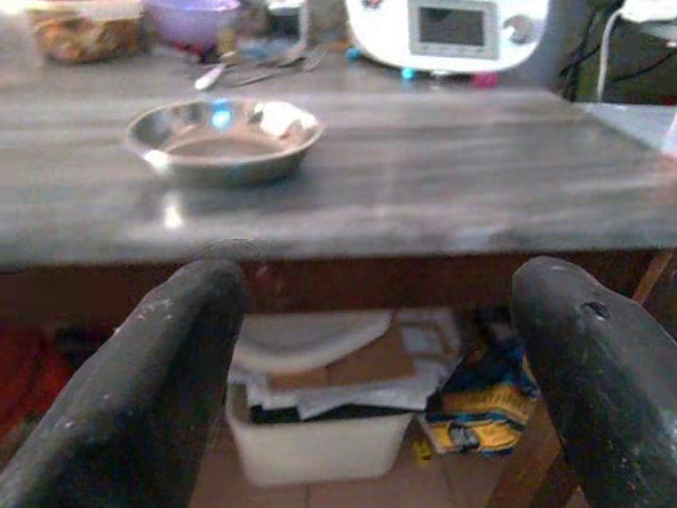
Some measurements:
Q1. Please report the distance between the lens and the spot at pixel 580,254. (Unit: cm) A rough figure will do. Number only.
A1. 31

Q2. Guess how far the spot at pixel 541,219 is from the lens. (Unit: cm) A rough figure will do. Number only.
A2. 31

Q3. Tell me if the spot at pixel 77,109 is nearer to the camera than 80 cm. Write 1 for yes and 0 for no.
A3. 1

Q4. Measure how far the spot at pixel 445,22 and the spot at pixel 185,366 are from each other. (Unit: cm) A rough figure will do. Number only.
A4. 64

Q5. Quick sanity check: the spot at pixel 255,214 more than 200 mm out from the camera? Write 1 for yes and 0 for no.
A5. 1

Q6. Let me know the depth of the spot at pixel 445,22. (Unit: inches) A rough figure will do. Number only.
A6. 24

